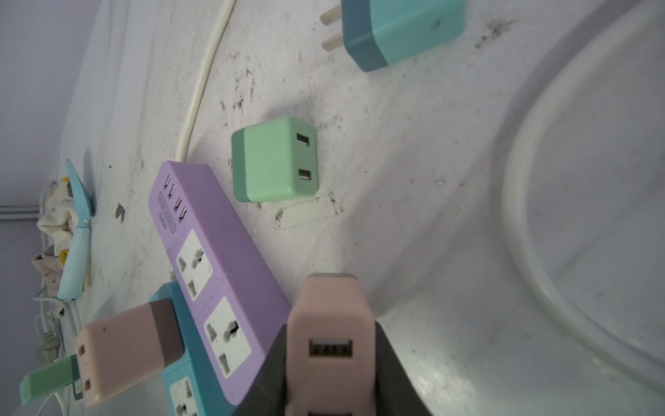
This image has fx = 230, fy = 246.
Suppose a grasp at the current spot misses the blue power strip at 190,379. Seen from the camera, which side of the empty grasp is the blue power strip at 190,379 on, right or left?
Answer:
Left
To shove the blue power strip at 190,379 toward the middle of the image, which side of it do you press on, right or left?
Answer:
Left
